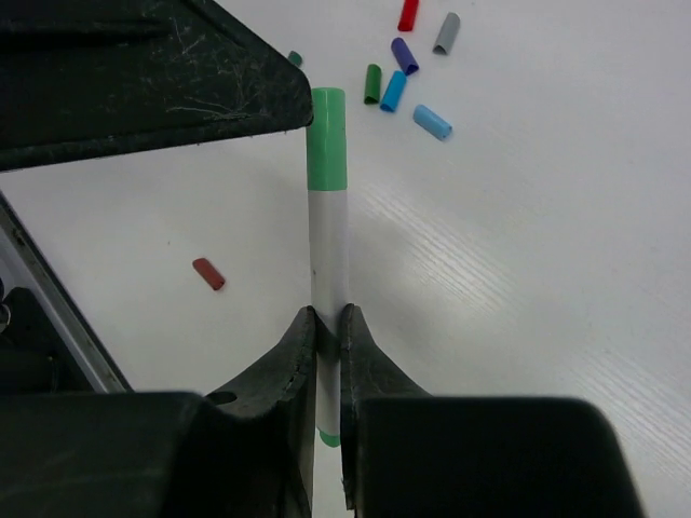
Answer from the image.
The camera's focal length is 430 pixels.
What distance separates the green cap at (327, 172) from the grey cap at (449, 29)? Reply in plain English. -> Estimated: 0.263 m.
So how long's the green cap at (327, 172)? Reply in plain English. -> I'd put the green cap at (327, 172) at 0.030 m.
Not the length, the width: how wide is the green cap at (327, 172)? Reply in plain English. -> The green cap at (327, 172): about 0.011 m.
